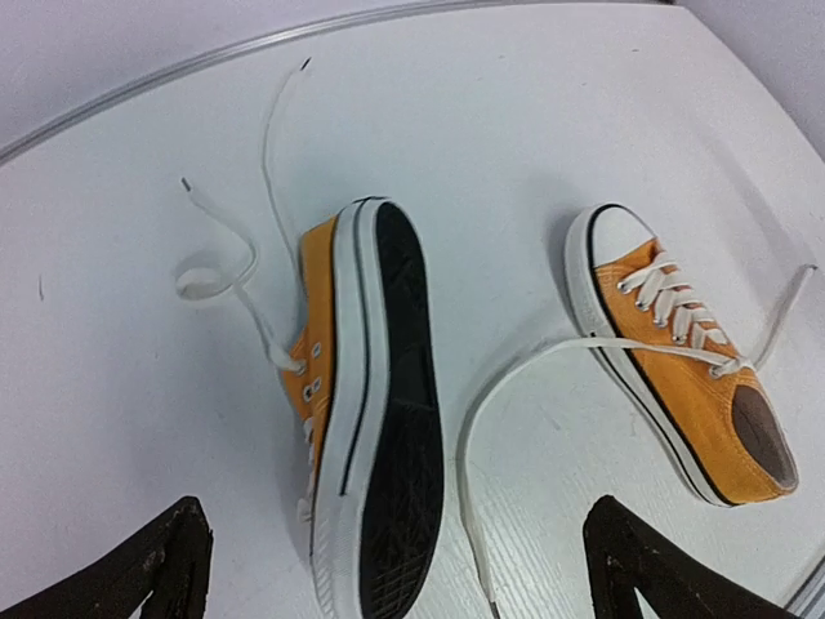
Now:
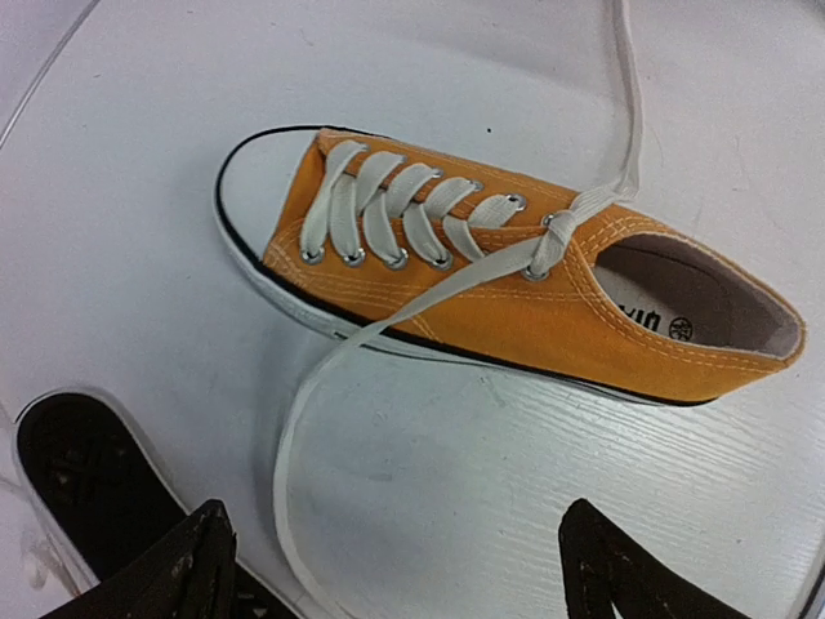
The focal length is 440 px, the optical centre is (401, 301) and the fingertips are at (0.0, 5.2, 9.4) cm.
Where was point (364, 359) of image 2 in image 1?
[587, 357]
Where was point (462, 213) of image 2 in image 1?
[704, 326]
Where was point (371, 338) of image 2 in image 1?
[613, 347]
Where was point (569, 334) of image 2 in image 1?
[703, 412]
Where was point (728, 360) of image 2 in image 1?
[760, 473]
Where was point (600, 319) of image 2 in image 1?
[720, 414]
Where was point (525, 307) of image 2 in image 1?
[694, 385]
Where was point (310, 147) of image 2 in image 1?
[649, 241]
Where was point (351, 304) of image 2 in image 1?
[621, 324]
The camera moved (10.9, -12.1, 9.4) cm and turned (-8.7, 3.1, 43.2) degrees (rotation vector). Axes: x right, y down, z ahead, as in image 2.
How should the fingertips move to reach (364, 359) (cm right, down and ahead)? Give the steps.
Same point in image 1: (587, 357)
Lens distortion: small
Corrected for the turn = (587, 357) rotated by (8.7, -3.1, -43.2) degrees = (528, 163)
Parallax in y = 163 − 359 = -196 px
Pixels from centre = 163 − 301 = -138 px
Depth = (focal length × move down − pixels from centre × move ahead) ÷ parallax = (440 × (-12.1) − (-138) × 9.4) ÷ (-196) = (-5324 − (-1297.2)) ÷ (-196) = -4026.8 ÷ (-196) = 20.5 cm
Right of the camera = (x − centre x) × depth ÷ focal length = (364 − 401) × 20.5 ÷ 440 = -1.7 cm
Down from the camera = (y − centre y) × depth ÷ focal length = (359 − 301) × 20.5 ÷ 440 = 2.7 cm
Offset = (right, down, depth) − fingertips = (-1.7, 2.7, 20.5) − (0.0, 5.2, 9.4) = (-1.7, -2.5, 11.1) cm
Between the fingers? no
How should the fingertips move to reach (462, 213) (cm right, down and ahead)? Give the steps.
Same point in image 1: (704, 326)
Lens distortion: too large to triangulate
Depth ≈ 14.2 cm
Right of the camera = (x − centre x) × depth ÷ focal length = (462 − 401) × 14.2 ÷ 440 = 2.0 cm
Down from the camera = (y − centre y) × depth ÷ focal length = (213 − 301) × 14.2 ÷ 440 = -2.8 cm
Offset = (right, down, depth) − fingertips = (2.0, -2.8, 14.2) − (0.0, 5.2, 9.4) = (2.0, -8.0, 4.8) cm
Between the fingers? no
